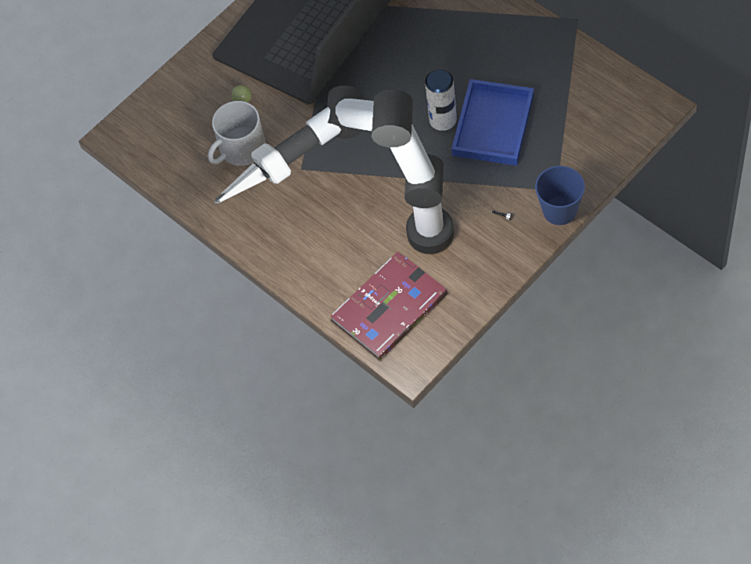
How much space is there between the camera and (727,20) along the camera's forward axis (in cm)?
343.0

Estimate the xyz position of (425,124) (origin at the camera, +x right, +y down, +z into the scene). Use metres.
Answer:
(0.098, -0.305, 3.398)

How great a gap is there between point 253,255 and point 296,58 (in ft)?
1.47

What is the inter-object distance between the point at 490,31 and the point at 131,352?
50.26 inches

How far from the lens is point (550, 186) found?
3260 millimetres

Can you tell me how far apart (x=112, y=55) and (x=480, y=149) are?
1.62 meters

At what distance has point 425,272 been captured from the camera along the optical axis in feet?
10.55

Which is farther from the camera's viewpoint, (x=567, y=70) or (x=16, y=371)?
(x=16, y=371)

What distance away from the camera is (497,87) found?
133.96 inches

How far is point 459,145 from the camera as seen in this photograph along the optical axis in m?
3.36

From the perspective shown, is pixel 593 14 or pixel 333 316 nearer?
pixel 333 316

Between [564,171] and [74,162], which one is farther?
[74,162]

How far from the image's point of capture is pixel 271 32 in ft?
11.57

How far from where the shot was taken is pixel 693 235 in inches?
163.62

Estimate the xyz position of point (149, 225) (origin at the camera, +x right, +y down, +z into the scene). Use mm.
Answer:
(-563, -142, 4389)

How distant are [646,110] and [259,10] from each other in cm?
80.8

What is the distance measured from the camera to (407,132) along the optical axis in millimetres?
2921

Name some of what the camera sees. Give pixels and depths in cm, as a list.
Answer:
- ball (241, 94): 342.8 cm
- mug (236, 133): 342.4 cm
